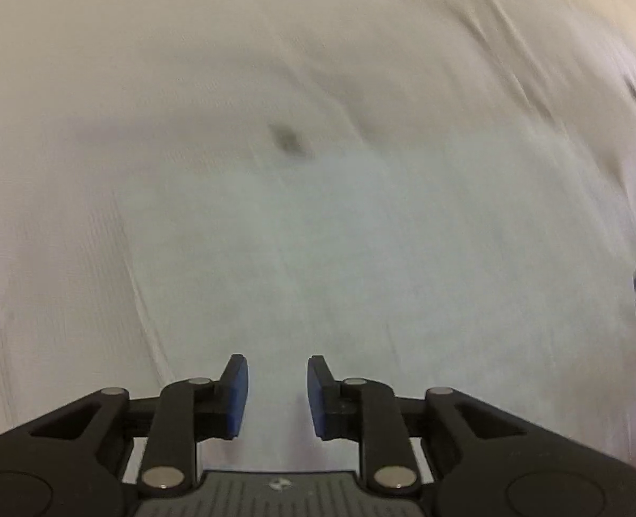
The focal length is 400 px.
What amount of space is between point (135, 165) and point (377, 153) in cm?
19.4

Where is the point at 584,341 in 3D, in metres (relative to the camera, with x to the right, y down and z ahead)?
(0.226, 0.066, 0.274)

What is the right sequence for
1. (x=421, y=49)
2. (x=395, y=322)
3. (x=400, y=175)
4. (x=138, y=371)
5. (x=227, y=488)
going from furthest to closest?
(x=421, y=49) → (x=400, y=175) → (x=395, y=322) → (x=138, y=371) → (x=227, y=488)

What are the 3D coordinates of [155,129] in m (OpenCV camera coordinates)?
(-0.126, -0.104, 0.286)

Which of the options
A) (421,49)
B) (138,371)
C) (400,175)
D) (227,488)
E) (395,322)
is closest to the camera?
(227,488)

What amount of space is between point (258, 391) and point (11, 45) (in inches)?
19.58

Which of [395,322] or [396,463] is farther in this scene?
[395,322]

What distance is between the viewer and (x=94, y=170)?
0.827 feet

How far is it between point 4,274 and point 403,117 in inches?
14.17

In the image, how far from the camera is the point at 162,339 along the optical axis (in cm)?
19.9

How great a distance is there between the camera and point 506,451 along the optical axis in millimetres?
65

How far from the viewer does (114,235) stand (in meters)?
0.23

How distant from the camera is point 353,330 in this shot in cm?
22.8

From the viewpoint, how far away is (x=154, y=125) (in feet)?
0.95

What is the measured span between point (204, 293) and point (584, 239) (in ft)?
1.18

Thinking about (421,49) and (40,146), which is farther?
(421,49)

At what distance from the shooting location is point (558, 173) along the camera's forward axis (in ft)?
1.24

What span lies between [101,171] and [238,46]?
21.9 centimetres

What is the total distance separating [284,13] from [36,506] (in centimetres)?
54.7

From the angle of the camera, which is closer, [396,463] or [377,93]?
[396,463]

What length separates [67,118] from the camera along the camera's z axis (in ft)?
0.90

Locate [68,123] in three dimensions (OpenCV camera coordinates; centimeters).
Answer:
(-20.5, -11.7, 27.2)

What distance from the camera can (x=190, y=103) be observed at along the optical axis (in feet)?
1.02
